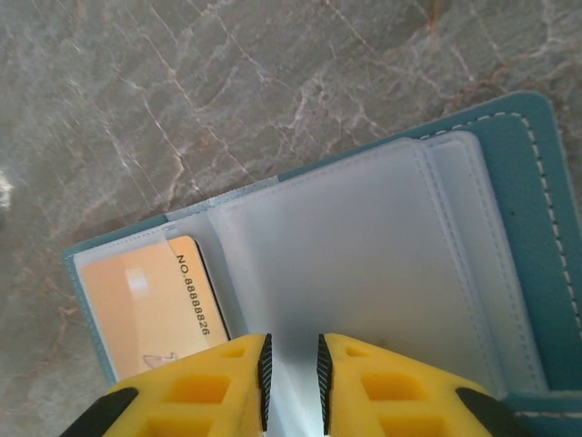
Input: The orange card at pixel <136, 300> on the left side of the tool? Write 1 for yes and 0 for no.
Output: 1
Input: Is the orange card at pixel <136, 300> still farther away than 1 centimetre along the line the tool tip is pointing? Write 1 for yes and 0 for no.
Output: 1
